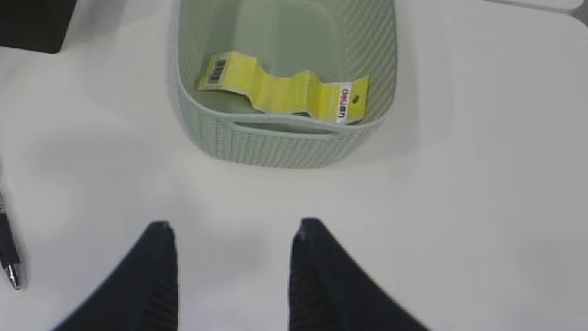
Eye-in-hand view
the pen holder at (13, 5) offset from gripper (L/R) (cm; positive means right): -16
